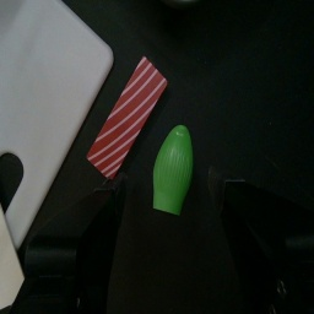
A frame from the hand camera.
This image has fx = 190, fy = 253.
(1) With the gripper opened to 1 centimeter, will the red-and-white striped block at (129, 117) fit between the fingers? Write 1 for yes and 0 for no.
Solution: 0
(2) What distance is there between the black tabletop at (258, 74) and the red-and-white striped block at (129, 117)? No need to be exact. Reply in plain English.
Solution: As the crow flies, the black tabletop at (258, 74) to the red-and-white striped block at (129, 117) is 12 centimeters.
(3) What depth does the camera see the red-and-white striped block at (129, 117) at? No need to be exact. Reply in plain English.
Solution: The estimated depth of the red-and-white striped block at (129, 117) from the camera is 16 centimeters.
